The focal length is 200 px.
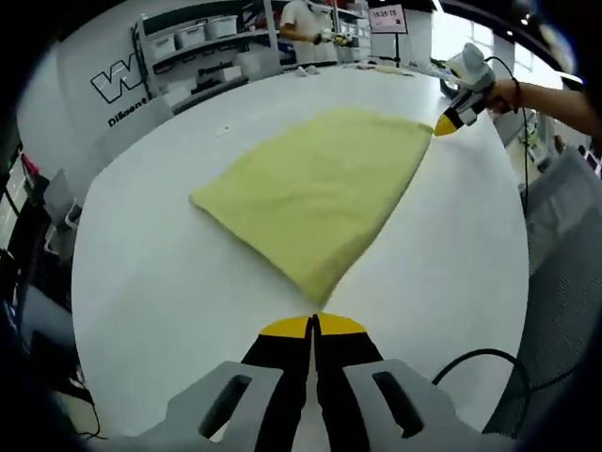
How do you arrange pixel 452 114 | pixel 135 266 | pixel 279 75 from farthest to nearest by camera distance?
pixel 279 75, pixel 452 114, pixel 135 266

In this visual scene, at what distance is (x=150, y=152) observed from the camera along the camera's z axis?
420 mm

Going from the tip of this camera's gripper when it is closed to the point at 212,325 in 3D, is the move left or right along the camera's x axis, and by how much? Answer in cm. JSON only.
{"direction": "left", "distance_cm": 7.2}

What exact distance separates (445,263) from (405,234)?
48 millimetres

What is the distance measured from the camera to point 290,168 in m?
0.247

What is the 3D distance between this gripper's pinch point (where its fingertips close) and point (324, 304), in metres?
0.024

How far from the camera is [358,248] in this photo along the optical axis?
0.166m

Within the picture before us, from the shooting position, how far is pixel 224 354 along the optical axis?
11.8 centimetres

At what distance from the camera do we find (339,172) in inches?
9.20

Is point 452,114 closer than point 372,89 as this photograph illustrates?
Yes

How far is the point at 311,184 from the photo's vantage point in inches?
8.79

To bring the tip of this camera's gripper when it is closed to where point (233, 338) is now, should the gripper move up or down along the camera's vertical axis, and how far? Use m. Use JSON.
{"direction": "down", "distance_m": 0.034}

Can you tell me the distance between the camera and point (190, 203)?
0.759 feet

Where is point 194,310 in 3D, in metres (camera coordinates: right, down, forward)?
(-0.096, 0.072, 0.142)

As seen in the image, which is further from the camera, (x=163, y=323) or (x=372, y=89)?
(x=372, y=89)

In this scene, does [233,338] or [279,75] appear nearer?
[233,338]

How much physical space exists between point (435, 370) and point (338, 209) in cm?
17.0

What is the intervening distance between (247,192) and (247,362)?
19.2cm

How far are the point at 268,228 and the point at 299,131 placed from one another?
0.691ft

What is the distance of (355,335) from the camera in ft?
0.273

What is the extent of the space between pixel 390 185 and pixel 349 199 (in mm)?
56

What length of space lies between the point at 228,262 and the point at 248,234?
0.110ft

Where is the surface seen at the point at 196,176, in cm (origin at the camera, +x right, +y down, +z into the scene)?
(-17.1, -7.8, 27.3)

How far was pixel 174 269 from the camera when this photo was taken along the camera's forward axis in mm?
169

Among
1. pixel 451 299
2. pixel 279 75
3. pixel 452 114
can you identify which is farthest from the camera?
pixel 279 75

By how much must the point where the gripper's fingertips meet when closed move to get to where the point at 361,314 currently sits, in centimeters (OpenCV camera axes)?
(4.3, 1.4, 0.6)

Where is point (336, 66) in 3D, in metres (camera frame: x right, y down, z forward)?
(0.230, -1.202, 1.136)
